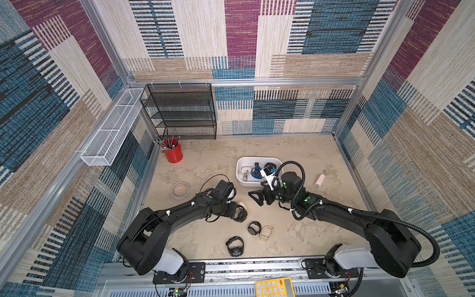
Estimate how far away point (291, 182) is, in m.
0.65
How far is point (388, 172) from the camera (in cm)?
84.3
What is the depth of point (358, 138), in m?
1.05
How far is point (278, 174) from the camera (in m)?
0.74
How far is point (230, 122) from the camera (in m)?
1.19
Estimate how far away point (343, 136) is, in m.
1.21
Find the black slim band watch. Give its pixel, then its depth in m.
(254, 228), 0.856 m
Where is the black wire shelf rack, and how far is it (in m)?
(193, 115), 1.155 m
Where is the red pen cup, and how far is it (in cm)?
(174, 155), 109.6 cm
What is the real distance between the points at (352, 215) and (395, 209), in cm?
48.1
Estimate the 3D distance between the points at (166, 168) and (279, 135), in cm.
74.9
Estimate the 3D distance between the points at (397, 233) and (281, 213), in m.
0.49
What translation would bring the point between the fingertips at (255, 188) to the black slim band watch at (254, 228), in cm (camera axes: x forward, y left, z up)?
2.1, 0.1, -18.4
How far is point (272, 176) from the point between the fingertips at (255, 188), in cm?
12.7
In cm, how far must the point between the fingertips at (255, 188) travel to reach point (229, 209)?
14.2
